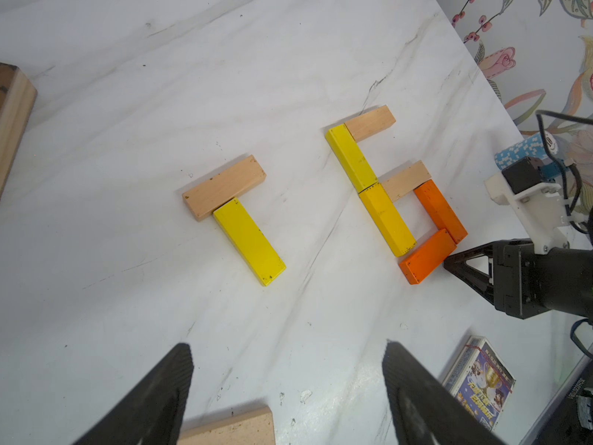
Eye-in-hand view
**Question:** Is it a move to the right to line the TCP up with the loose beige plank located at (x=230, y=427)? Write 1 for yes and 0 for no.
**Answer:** 0

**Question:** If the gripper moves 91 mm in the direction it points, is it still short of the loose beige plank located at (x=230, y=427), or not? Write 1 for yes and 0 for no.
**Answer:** 0

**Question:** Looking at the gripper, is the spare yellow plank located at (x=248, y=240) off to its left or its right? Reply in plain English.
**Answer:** To reach the spare yellow plank located at (x=248, y=240), the hand has to go left.

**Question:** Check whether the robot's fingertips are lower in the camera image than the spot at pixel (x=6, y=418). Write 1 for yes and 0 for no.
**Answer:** 0.

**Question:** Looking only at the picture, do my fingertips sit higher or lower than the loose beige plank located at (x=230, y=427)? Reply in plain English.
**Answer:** In the picture, the fingertips appear higher than the loose beige plank located at (x=230, y=427).

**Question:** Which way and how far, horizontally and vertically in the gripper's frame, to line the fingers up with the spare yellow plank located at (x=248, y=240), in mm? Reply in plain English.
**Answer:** In gripper coordinates, pointing the fingers straight at the spare yellow plank located at (x=248, y=240) calls for a shift of 42 mm to the left and 49 mm down.

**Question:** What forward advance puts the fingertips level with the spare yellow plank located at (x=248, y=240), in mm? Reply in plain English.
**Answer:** The gripper's remaining advance to be level with the spare yellow plank located at (x=248, y=240) is 159 mm.

